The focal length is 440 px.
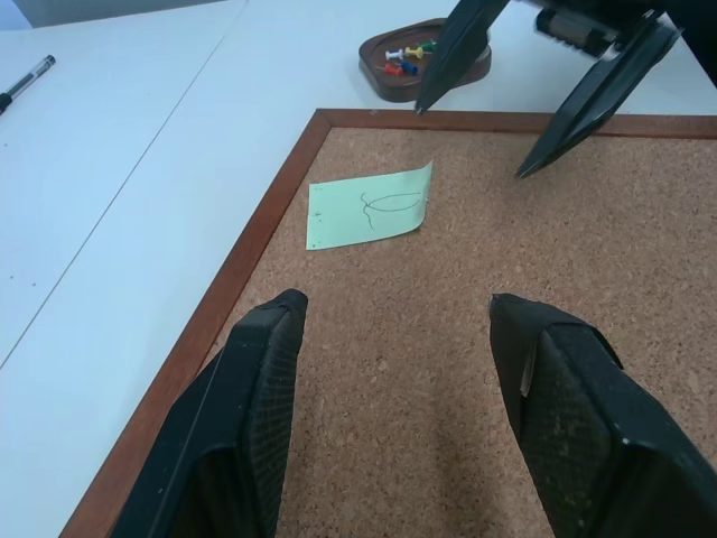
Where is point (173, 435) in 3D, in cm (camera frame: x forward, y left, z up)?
(6.1, 2.6, -2.3)

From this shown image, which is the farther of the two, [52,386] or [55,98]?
[55,98]

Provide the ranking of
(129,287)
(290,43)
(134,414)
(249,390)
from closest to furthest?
(249,390) → (134,414) → (129,287) → (290,43)

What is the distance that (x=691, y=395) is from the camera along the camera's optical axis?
14.9 centimetres

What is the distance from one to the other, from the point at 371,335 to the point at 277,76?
271 millimetres

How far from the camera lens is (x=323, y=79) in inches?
13.71

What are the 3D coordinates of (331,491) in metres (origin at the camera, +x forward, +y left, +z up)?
(0.151, 0.010, -0.076)

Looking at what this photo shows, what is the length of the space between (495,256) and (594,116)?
71mm

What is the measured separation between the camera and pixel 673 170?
0.705 ft

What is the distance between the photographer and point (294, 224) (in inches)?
9.41

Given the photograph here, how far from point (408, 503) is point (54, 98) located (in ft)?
1.602

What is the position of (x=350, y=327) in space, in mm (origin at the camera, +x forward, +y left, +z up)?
(191, 4, -24)

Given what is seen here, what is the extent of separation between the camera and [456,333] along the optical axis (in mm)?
180

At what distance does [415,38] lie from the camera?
353 millimetres

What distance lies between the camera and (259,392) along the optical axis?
6.5 centimetres

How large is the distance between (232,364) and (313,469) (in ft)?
0.340

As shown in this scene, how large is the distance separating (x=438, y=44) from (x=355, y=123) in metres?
0.094

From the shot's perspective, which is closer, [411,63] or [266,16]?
[411,63]

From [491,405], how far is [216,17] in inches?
20.10

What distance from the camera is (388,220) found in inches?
8.98

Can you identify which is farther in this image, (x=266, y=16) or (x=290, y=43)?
(x=266, y=16)

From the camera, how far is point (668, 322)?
16.7cm

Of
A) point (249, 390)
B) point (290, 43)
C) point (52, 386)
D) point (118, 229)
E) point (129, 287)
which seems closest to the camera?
point (249, 390)
